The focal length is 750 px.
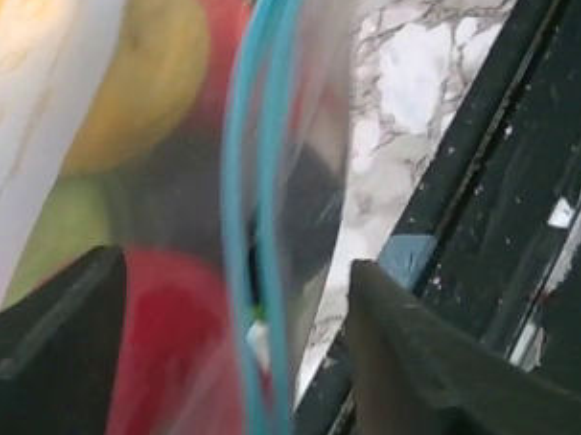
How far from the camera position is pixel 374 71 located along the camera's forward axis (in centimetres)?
36.8

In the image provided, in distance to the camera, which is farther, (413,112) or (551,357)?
(551,357)

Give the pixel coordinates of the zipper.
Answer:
[269, 137]

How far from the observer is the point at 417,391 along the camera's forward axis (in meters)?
0.08

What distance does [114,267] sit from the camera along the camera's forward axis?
0.14 meters

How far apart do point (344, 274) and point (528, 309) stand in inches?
4.26

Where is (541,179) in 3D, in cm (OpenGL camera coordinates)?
(13.3, 2.1, -40.3)

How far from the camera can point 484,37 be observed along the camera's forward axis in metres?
0.39

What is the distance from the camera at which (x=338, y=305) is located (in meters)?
0.37

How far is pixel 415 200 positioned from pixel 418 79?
2.38 inches

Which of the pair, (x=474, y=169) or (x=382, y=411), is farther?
(x=474, y=169)

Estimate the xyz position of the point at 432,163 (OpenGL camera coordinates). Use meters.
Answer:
(0.072, 0.028, -0.384)

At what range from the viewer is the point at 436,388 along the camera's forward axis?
8.4 centimetres

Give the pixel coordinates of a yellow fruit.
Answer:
(133,50)

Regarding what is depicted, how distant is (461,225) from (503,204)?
2.7 centimetres

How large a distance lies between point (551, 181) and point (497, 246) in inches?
1.87

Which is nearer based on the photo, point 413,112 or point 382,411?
point 382,411

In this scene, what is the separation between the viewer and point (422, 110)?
0.38 meters

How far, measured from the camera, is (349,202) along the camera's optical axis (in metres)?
0.36
